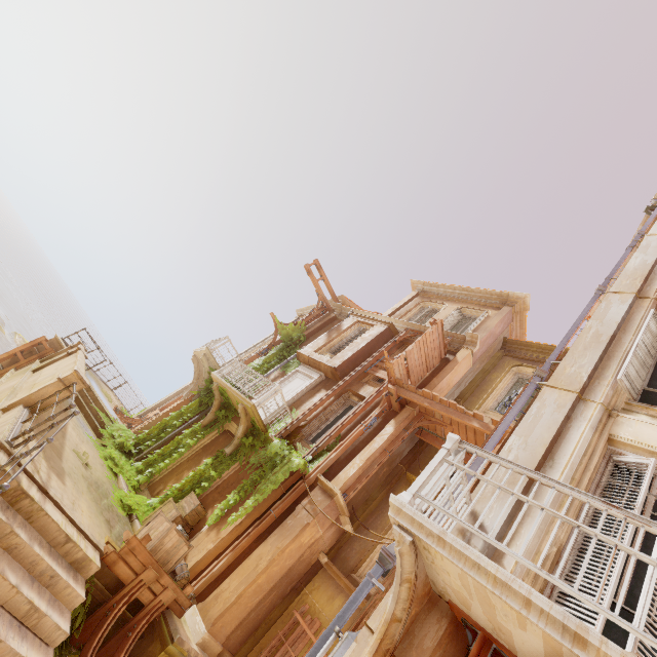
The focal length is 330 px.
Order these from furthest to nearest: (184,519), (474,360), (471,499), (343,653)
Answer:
(474,360), (184,519), (471,499), (343,653)

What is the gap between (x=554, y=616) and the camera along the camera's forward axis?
235cm

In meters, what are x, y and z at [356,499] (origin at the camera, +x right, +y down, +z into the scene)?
(0.90, 5.47, 10.52)

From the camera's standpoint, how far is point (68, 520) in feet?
19.7

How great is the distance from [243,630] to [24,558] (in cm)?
575

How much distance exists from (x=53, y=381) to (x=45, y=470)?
2.35 m

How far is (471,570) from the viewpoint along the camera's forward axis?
9.18 ft

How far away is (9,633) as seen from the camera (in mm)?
4336

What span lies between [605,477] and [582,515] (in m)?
2.52

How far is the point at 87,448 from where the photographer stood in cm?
1009

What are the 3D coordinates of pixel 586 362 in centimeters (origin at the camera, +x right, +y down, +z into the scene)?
(482, 64, 613)

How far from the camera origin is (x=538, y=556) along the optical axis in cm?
395

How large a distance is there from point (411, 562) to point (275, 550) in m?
6.46

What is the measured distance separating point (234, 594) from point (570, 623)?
7937mm

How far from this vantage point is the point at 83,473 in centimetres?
823

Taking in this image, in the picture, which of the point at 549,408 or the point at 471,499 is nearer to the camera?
the point at 471,499

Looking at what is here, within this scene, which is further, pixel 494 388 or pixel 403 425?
pixel 494 388

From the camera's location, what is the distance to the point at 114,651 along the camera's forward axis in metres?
6.40

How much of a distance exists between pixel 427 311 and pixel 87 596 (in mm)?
16598

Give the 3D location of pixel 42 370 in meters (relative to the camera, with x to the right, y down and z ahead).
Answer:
(-9.80, 1.42, 11.26)

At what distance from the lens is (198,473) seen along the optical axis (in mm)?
11086

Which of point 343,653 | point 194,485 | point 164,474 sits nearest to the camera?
point 343,653

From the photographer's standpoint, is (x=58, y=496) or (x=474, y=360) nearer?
(x=58, y=496)
